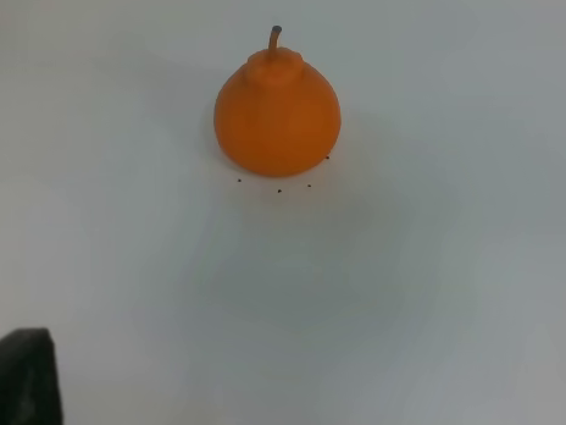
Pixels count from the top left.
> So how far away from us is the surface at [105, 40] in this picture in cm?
59.8 centimeters
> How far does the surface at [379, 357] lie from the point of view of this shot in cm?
41.8 centimeters
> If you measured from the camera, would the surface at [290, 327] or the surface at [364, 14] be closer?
The surface at [290, 327]
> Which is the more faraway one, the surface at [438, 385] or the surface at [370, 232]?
The surface at [370, 232]
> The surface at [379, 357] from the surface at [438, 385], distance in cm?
3.5 centimeters
